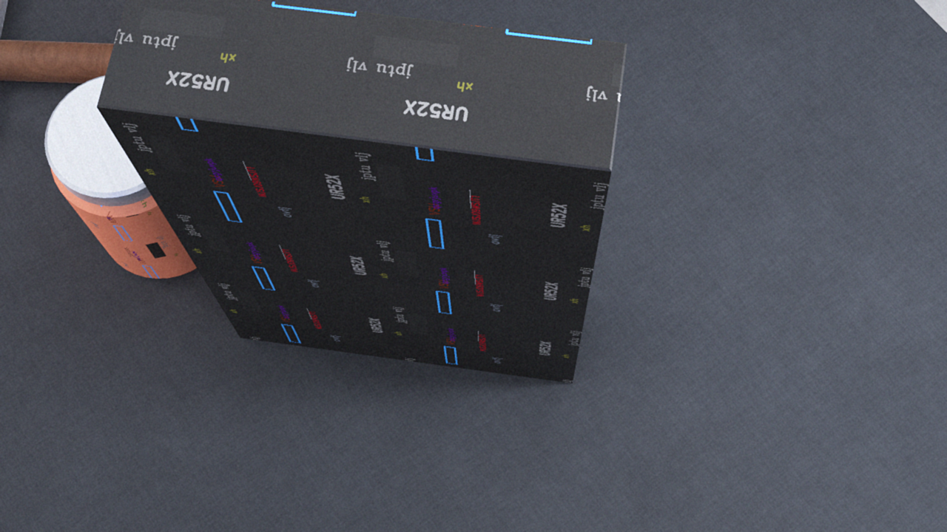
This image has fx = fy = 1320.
The range from the camera to the box near (375,174) is 51.3 centimetres.
Of the spot at (548,332) and the spot at (160,65), the more distant from the viewpoint is the spot at (548,332).
Measured from the camera, the spot at (258,265) is 63.6 centimetres away.
The image puts the spot at (93,482) at a depth of 73.5 centimetres.
The spot at (544,149) appears at a camera distance of 48.2 centimetres.
The scene depth at the spot at (505,332) is 67.8 centimetres.
The spot at (395,132) is at a depth of 48.5 centimetres.
